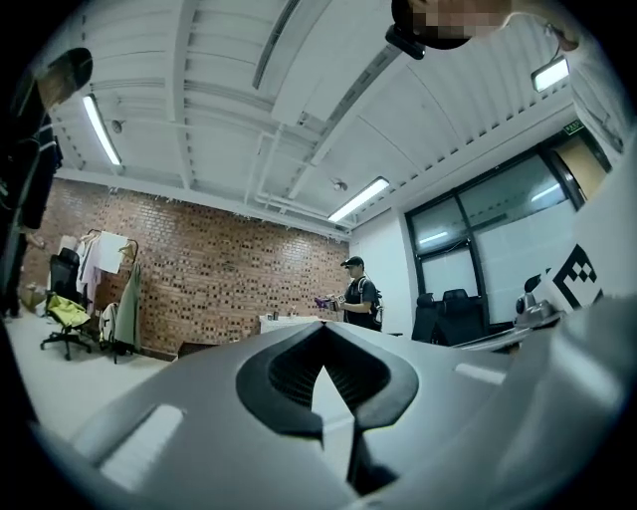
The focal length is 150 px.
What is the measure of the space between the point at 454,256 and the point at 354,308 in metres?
1.757

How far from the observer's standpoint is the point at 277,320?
2091mm

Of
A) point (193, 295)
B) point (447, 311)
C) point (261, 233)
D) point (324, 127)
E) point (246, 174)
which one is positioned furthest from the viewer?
point (261, 233)

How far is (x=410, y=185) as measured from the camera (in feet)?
6.934

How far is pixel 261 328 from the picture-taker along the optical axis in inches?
79.00

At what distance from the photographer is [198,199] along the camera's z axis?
2033 mm

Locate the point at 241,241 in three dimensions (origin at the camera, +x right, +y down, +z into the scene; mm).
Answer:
(-1273, -165, 2271)

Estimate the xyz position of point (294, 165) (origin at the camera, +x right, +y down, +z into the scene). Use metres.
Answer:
(-0.375, -1.245, 1.991)

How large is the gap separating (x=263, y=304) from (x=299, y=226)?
153.7cm

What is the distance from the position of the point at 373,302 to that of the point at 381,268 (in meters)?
1.344

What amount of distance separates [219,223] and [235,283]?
39.47 inches

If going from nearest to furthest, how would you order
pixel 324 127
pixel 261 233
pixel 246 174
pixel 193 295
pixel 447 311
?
pixel 447 311 < pixel 324 127 < pixel 193 295 < pixel 246 174 < pixel 261 233

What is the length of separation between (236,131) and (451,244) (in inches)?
128.52

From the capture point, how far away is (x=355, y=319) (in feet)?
4.512

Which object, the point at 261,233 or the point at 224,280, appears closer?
the point at 224,280

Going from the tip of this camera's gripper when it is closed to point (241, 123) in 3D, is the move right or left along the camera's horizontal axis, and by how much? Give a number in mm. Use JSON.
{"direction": "left", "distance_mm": 907}

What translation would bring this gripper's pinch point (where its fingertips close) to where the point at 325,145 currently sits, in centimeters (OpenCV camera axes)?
(5.9, -125.0, 138.6)

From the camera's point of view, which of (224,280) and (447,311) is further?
(224,280)

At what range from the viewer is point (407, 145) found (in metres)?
1.543

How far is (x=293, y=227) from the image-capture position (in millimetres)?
2834

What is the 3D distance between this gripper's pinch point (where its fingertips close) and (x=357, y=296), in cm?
142.9

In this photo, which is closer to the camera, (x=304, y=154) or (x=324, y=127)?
(x=324, y=127)

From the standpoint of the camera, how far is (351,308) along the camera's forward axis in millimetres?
1283

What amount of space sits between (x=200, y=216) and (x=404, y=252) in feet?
10.811

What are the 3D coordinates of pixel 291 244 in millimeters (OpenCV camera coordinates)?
(-528, -132, 2713)

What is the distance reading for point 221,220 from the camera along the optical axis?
2.181 m

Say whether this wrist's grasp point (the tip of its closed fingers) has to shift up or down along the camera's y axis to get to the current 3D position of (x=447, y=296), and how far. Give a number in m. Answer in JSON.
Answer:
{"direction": "down", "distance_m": 0.537}
